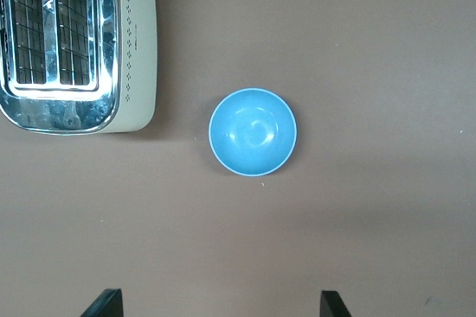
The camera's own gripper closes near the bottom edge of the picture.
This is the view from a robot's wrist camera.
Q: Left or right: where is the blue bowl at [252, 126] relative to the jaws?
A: right
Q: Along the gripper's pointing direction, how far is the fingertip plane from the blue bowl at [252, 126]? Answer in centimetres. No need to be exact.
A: approximately 41 centimetres
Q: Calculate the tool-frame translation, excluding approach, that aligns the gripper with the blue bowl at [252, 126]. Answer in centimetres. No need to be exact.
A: 3 centimetres to the right / 12 centimetres up
